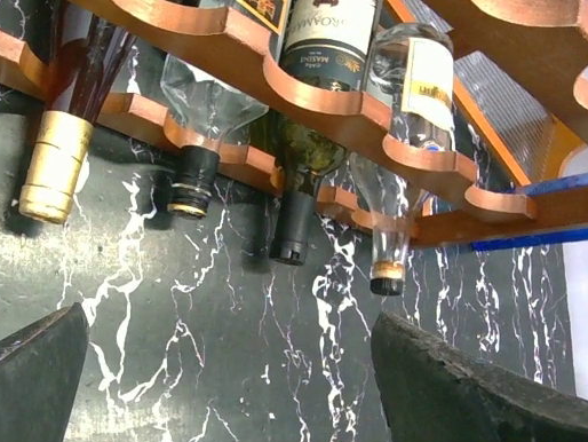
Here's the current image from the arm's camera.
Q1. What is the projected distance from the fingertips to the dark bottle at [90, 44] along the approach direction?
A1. Looks like 19.4 cm.

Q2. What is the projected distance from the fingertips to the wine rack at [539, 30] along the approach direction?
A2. Looks like 11.2 cm.

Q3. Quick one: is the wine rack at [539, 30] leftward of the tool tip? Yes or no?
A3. no

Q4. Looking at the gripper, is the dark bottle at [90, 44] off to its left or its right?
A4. Left for the dark bottle at [90, 44].

